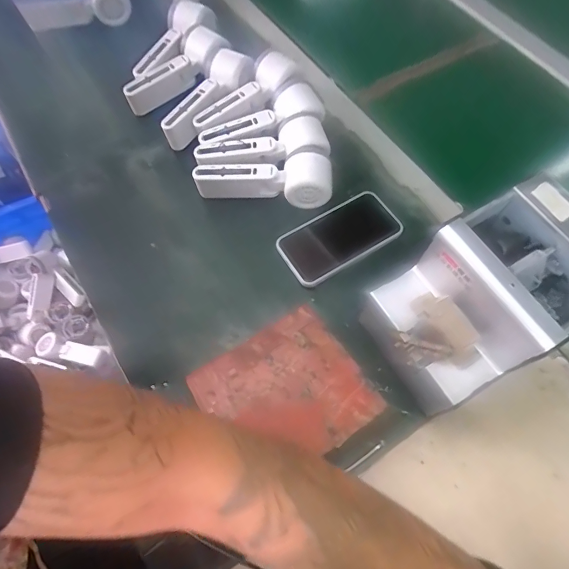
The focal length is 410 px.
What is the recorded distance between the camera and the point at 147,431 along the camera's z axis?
0.23 meters

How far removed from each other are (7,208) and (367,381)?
2.770 feet

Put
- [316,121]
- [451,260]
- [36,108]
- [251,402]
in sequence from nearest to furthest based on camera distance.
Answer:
[451,260]
[251,402]
[316,121]
[36,108]

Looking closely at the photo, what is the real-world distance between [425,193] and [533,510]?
342mm

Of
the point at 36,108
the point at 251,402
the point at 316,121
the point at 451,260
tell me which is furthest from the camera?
the point at 36,108

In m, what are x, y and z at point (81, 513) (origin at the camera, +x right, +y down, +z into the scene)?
(-0.099, 0.112, 0.202)

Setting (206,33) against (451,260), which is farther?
(206,33)

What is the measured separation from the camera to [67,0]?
473 mm

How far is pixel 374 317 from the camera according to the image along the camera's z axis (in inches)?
17.40

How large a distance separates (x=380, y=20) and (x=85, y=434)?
3.117ft

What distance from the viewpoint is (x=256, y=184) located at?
0.49 meters

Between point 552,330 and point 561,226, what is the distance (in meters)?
0.09

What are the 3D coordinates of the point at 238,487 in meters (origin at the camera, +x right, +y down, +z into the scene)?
(-0.026, 0.116, 0.234)

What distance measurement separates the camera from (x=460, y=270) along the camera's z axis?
0.34 metres

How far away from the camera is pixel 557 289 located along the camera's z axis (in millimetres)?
374

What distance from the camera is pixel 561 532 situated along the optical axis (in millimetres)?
370

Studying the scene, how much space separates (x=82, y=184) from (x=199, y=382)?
274 mm

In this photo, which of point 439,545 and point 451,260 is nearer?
point 439,545

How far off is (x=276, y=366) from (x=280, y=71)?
36.6cm

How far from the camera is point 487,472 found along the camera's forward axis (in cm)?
39.3

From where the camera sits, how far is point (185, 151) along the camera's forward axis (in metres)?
0.53

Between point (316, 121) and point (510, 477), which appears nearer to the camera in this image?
point (510, 477)

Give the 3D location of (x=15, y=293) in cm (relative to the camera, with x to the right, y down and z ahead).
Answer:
(-57.2, 1.9, 87.7)
